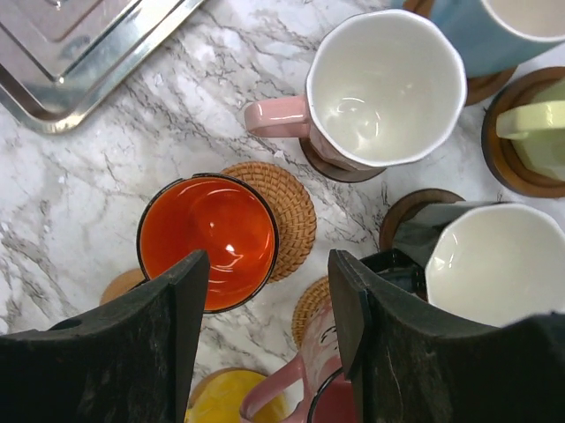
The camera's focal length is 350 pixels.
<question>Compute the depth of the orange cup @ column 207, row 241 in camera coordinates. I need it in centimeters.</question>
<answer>28.0 centimeters or so.</answer>
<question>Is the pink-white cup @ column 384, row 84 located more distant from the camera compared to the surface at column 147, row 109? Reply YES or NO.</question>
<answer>NO</answer>
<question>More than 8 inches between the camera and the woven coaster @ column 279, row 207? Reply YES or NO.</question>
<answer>YES</answer>
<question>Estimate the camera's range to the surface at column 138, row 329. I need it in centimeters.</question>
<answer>About 7.5 centimeters from the camera.</answer>
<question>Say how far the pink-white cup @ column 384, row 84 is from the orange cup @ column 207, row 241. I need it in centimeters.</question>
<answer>Estimated: 17.7 centimeters.</answer>
